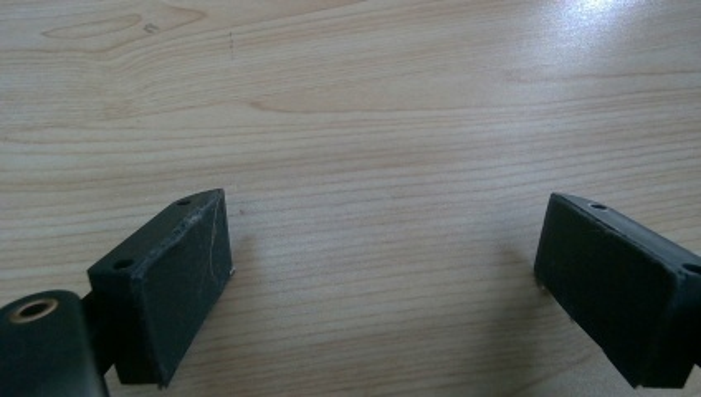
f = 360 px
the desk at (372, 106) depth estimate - 12.3 cm
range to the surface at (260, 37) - 13.8 cm
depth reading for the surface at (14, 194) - 10.9 cm
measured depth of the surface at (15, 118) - 12.2 cm
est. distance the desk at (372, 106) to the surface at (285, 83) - 3.3 cm
